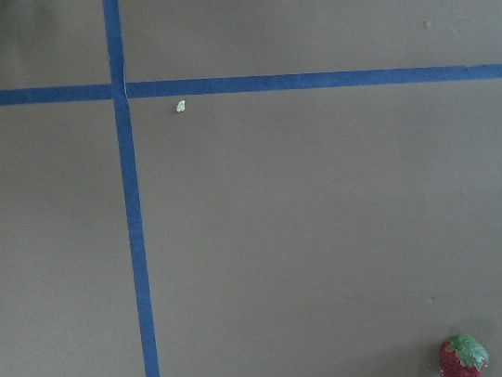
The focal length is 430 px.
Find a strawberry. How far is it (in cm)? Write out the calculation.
Pixel: (461, 359)
Endpoints: (439, 358), (488, 358)
Apparent size = 488 - 439 = 49 px
Actual size ≈ 3.3 cm
Distance from the camera = focal length * actual size / apparent size = 430 * 3.3 / 49 = 29.0 cm
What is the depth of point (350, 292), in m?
0.310
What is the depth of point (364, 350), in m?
0.318
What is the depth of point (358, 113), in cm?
29.3
